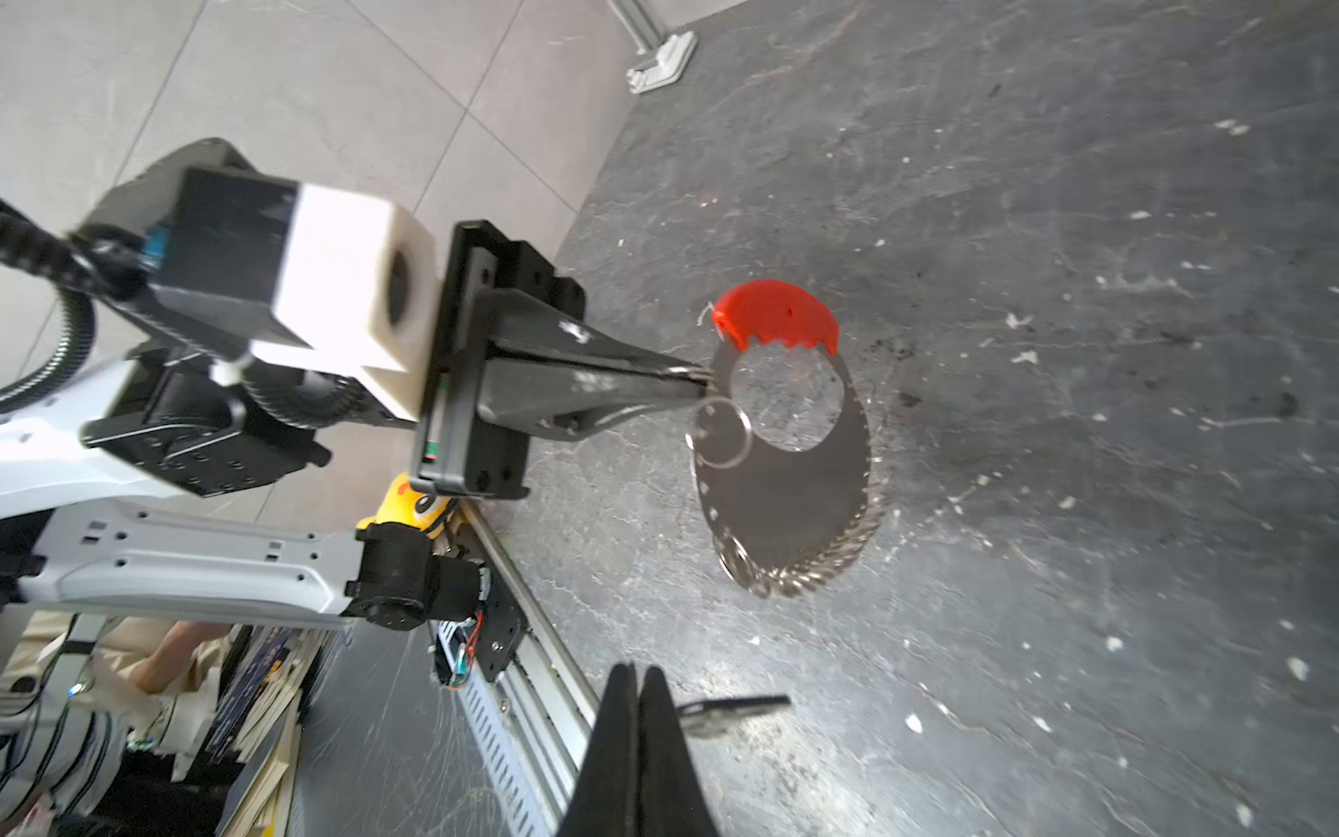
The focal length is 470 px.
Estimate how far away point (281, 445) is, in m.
0.227
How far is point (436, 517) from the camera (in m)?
0.607
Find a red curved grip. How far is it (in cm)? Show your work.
Pixel: (769, 309)
Endpoints: (775, 340), (777, 280)
Size in the image = √((777 - 775)² + (340 - 280)²) = 60 px
Physical size ≈ 2.5 cm
Depth = focal length × physical size / size in the image = 470 × 2.5 / 60 = 19.6 cm
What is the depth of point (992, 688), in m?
0.236
